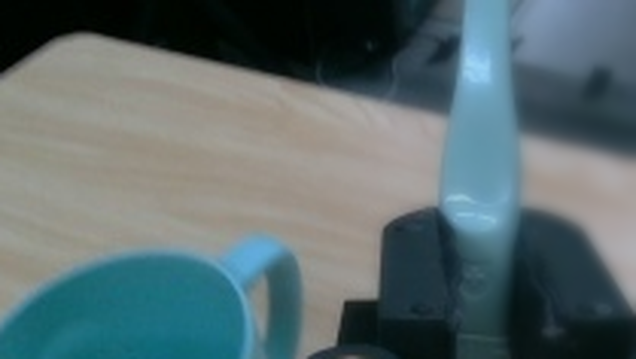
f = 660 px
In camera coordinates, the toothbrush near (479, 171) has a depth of 9.4 cm.
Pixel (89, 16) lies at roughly 143.1 cm from the camera.
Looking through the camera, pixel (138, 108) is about 49.3 cm away.
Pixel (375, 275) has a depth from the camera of 34.2 cm.
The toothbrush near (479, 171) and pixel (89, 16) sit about 145.2 cm from each other.
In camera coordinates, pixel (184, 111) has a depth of 48.1 cm.
